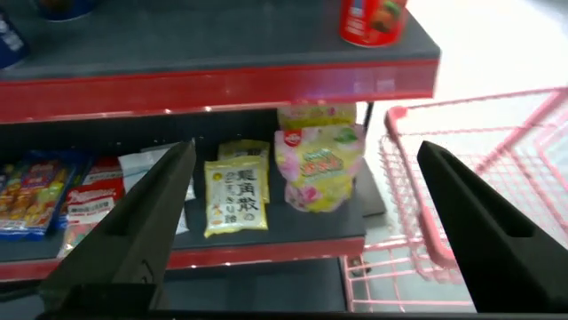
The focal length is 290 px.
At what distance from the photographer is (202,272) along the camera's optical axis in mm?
971

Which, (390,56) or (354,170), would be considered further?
(354,170)

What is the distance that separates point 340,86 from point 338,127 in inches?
10.51

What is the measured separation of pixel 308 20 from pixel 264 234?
464mm

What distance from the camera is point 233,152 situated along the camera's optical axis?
753 millimetres

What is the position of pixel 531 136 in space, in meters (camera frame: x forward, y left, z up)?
(0.646, -0.557, 0.054)

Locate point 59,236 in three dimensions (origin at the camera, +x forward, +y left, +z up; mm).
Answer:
(622, 489, -167)

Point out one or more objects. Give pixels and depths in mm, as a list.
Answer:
- cart (508, 144): 681 mm

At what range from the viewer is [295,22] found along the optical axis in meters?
0.343

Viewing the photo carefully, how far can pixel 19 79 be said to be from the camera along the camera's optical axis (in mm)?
277

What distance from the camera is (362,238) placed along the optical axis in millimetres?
676

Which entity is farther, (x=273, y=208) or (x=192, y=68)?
(x=273, y=208)

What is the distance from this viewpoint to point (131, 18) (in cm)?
35.4

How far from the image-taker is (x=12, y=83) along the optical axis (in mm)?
275

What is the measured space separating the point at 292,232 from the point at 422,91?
44.7 centimetres

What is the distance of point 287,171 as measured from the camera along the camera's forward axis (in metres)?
0.579

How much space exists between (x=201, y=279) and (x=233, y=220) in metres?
0.439

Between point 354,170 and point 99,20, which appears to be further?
point 354,170
